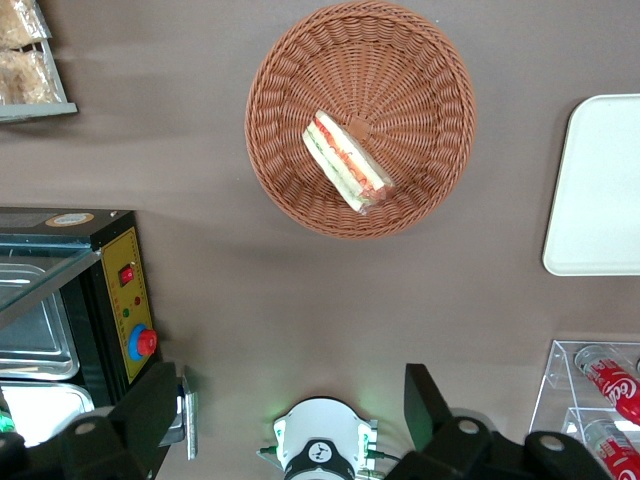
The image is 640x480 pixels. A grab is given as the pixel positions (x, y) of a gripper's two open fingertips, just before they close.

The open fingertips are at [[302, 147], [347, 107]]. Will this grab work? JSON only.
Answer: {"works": false, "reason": "slips"}

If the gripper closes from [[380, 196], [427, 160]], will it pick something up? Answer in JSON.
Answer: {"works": false, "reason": "finger_hits_object"}

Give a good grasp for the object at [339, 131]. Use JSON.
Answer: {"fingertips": [[333, 201], [374, 149]]}

